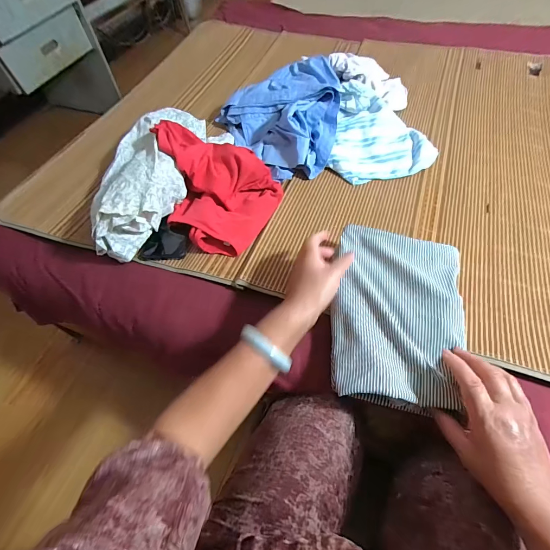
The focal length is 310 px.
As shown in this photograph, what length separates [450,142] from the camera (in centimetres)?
70.2

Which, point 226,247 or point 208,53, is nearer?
point 226,247

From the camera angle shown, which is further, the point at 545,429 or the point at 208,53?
the point at 208,53

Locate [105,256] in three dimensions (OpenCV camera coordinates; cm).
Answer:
(-29.0, -3.2, 53.2)

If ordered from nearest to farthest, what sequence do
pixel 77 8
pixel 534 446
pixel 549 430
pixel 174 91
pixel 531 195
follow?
1. pixel 534 446
2. pixel 549 430
3. pixel 531 195
4. pixel 174 91
5. pixel 77 8

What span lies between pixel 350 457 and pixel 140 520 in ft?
0.920

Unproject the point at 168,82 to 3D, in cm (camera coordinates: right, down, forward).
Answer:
(-29.5, -53.2, 86.0)

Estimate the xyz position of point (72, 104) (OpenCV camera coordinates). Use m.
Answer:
(-1.027, -0.867, 1.580)

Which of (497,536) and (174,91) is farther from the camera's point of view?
(174,91)

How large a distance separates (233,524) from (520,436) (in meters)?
0.348

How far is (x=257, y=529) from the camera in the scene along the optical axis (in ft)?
1.267

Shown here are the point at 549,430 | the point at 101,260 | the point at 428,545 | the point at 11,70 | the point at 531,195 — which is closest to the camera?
the point at 428,545

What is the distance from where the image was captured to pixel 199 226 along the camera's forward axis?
551mm

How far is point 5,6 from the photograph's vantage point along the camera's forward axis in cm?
93.4

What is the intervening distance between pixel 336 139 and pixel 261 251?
31.9 centimetres

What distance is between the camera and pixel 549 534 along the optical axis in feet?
0.908

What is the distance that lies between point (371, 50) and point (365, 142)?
1.627ft

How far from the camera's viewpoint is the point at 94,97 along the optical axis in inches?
65.70

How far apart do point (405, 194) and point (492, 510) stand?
503 millimetres

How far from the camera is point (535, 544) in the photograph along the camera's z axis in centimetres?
28.2

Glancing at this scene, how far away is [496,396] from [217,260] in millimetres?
422

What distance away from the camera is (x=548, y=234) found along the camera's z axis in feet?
1.798

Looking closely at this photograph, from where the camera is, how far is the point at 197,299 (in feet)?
1.693
